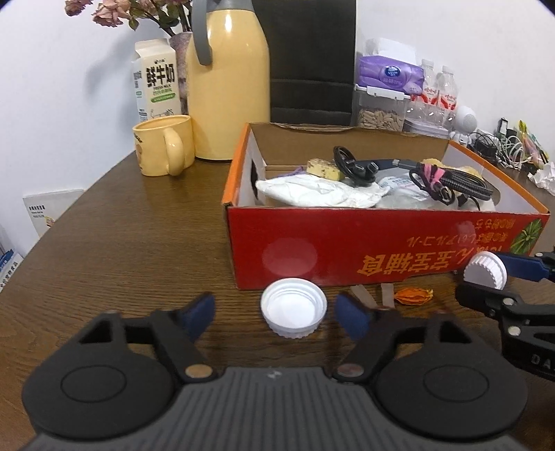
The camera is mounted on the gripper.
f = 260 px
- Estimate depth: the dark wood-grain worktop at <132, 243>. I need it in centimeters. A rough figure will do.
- The dark wood-grain worktop at <132, 243> sits about 23cm away.
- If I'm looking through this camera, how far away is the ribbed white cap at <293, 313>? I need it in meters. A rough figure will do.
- Somewhere near 0.15m.
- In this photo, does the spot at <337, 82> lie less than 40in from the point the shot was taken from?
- Yes
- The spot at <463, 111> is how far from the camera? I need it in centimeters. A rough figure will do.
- Looks like 50cm.
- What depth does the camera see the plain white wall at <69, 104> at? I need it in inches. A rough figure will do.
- Maybe 21in.
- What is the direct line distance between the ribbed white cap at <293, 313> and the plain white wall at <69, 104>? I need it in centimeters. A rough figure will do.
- It comes to 87cm.
